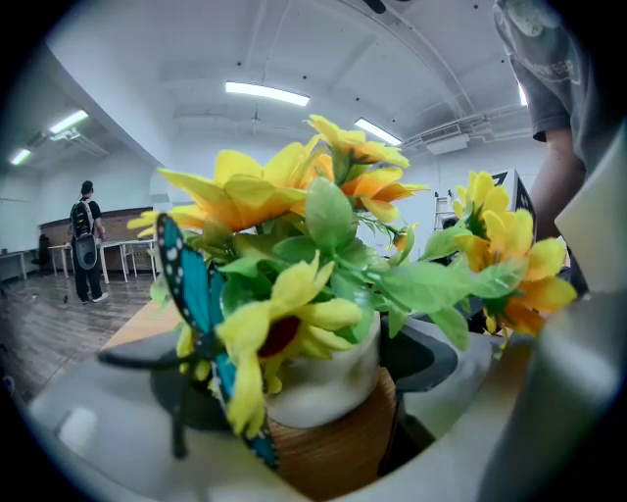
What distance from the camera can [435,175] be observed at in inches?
111.28

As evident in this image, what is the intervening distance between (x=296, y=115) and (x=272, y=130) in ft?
2.051

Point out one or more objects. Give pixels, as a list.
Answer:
- pot (331, 392)
- blue butterfly (191, 285)

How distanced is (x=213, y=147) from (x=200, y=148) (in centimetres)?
27.0

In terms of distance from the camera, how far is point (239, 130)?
2485mm

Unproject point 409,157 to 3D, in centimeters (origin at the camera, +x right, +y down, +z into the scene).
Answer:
(275.6, -252.6, 334.1)

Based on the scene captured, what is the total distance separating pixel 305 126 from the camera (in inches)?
107.80

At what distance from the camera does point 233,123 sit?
2244 mm

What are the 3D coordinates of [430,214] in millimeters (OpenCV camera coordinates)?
(2938, -807, 3050)

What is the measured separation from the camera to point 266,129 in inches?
103.75

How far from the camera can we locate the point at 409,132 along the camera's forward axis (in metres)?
2.679

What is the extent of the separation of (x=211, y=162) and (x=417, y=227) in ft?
16.602

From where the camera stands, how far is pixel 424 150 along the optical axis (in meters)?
2.922

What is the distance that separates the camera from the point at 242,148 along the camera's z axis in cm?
260.2

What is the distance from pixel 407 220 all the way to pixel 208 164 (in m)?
4.981
